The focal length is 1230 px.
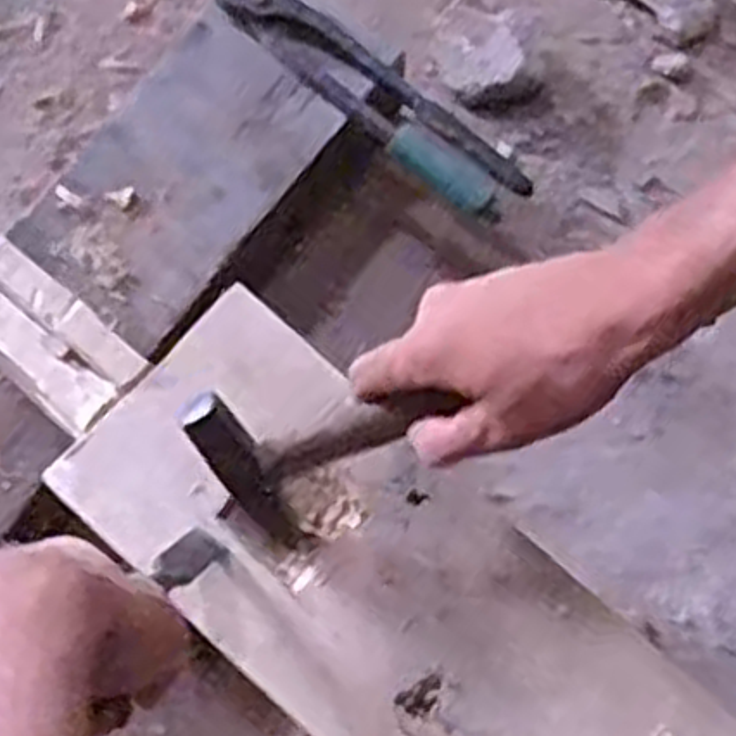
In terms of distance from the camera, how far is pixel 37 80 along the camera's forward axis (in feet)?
2.693

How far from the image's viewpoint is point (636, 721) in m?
0.562

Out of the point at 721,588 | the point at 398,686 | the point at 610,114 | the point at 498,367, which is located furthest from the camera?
the point at 610,114

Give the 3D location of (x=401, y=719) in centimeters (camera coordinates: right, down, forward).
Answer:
(1.5, 16.0, 55.4)

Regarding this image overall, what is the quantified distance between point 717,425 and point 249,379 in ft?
1.007

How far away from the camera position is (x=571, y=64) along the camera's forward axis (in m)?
0.828

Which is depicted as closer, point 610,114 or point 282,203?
point 282,203

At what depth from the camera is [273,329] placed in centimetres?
60.2

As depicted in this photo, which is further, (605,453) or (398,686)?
(605,453)

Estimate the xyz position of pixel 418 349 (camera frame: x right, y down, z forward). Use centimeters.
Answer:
(2.0, -0.7, 50.2)

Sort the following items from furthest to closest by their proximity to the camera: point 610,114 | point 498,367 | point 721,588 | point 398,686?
point 610,114
point 721,588
point 398,686
point 498,367

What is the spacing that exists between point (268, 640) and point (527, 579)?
0.408 feet

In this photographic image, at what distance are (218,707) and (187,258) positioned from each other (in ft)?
0.828

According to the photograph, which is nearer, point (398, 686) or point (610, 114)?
point (398, 686)

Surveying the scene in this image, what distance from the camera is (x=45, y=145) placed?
2.600 ft

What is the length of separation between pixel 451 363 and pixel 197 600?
0.171m

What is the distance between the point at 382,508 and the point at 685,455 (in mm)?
239

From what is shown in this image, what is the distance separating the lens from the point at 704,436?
0.743 metres

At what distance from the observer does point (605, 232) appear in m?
0.790

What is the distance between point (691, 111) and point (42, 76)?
1.395 feet

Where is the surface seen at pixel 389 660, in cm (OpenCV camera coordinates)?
(1.0, 13.5, 56.2)

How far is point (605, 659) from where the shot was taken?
1.867 ft

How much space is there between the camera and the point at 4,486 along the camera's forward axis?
653mm
